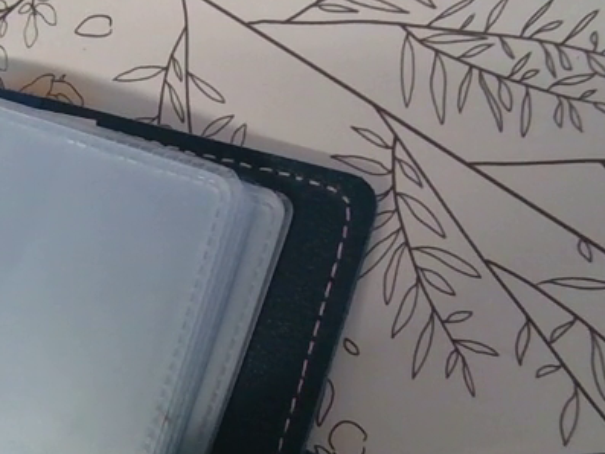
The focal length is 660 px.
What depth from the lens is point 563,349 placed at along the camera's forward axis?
0.093 meters

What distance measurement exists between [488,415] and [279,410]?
0.095 feet

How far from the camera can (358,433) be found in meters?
0.097

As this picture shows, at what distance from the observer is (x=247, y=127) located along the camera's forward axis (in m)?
0.103

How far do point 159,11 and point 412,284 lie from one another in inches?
2.34

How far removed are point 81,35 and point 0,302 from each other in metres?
0.047

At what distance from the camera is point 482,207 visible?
0.316 ft

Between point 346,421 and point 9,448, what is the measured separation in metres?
0.053

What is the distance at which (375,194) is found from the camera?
9.8 cm

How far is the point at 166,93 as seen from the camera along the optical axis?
10.6cm

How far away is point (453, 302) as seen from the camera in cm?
9.6

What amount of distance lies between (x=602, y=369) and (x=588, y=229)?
0.74 inches

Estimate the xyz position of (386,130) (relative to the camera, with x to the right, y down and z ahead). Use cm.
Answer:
(1.2, -1.4, 9.9)

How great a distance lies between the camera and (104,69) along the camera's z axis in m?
0.108

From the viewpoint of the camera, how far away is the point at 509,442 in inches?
3.66

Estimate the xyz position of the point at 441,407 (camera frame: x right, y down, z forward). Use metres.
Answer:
(0.019, 0.026, 0.095)

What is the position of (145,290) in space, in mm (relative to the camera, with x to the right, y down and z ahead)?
(-23, 9, 94)
